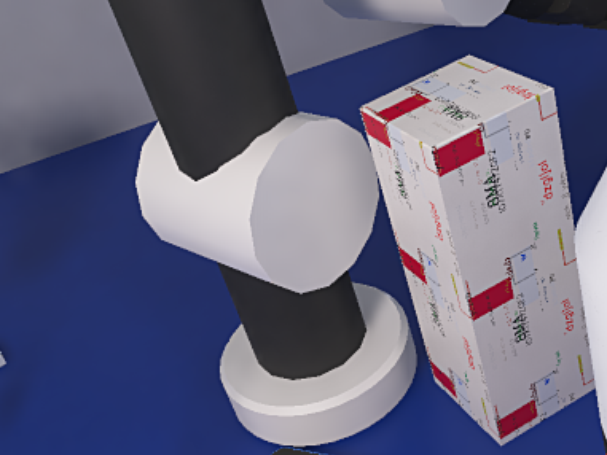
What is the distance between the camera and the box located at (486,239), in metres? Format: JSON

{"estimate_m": 0.455}

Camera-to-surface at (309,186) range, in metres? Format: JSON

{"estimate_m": 0.491}

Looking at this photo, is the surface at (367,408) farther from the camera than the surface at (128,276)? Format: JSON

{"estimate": false}

